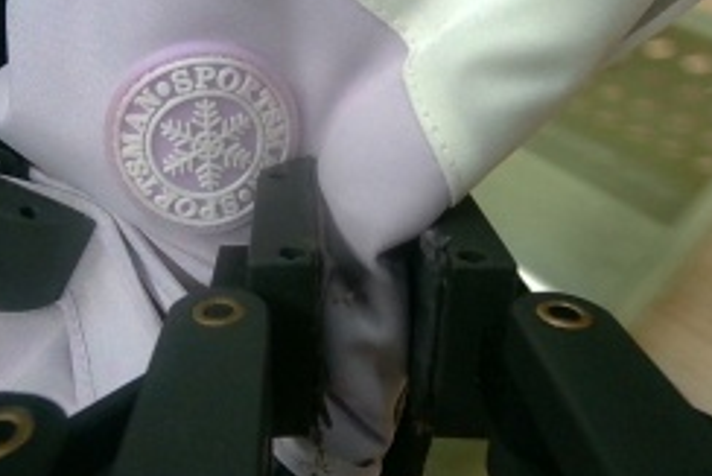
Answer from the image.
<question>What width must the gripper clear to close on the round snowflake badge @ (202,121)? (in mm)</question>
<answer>22</answer>
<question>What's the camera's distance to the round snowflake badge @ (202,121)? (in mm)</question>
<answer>93</answer>
